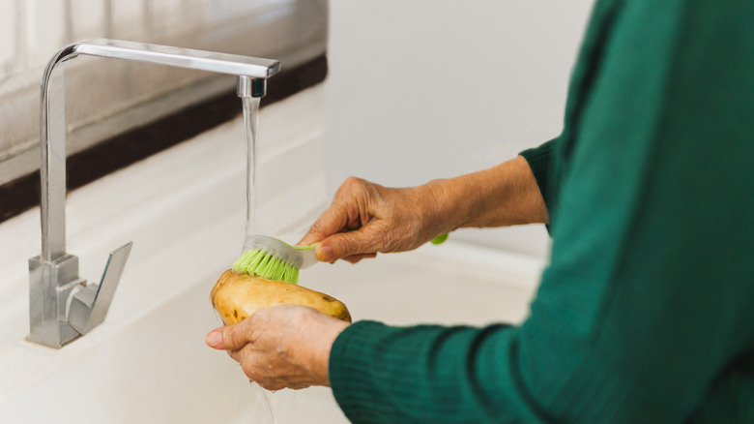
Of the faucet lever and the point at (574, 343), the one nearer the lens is the point at (574, 343).
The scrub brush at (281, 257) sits 4.1 feet from the camera.
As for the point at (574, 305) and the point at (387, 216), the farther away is the point at (387, 216).
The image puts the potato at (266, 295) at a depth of 3.9 feet.
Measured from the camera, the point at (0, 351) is 4.2 feet away.
